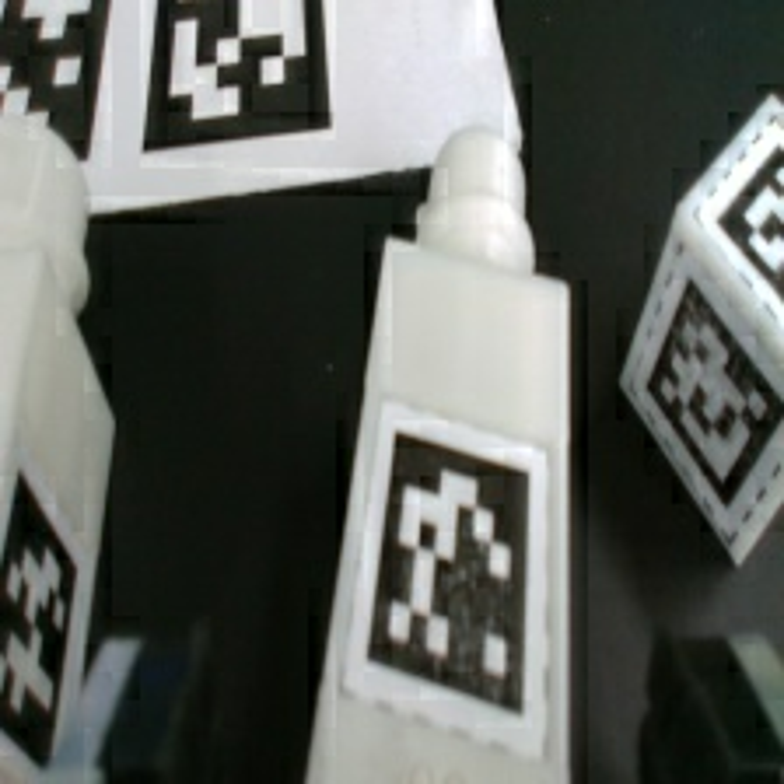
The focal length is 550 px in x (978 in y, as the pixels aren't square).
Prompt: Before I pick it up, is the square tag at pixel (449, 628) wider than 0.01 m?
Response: yes

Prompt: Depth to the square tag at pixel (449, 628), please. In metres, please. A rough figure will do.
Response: 0.07 m

